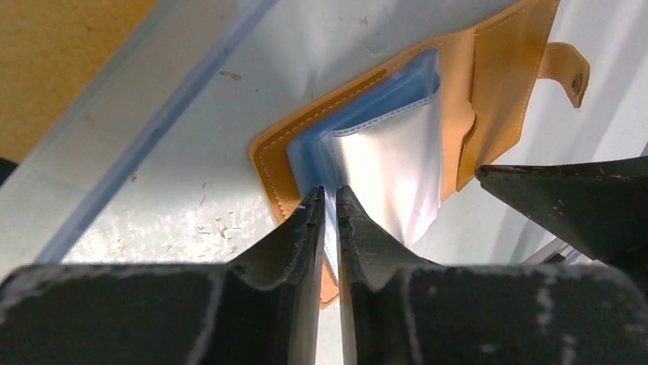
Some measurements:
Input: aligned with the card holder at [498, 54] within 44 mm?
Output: Nope.
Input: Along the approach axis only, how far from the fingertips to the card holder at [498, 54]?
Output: About 65 mm.
